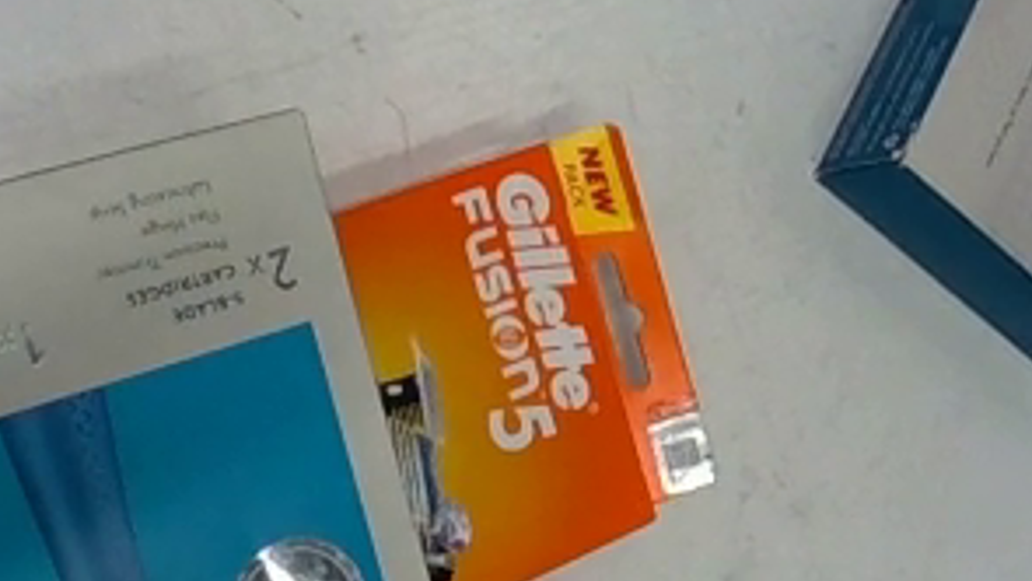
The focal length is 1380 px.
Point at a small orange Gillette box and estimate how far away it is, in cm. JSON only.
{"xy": [526, 358], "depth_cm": 33.3}
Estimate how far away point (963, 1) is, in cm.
37.3
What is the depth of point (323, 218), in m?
0.271
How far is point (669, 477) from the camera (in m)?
0.356
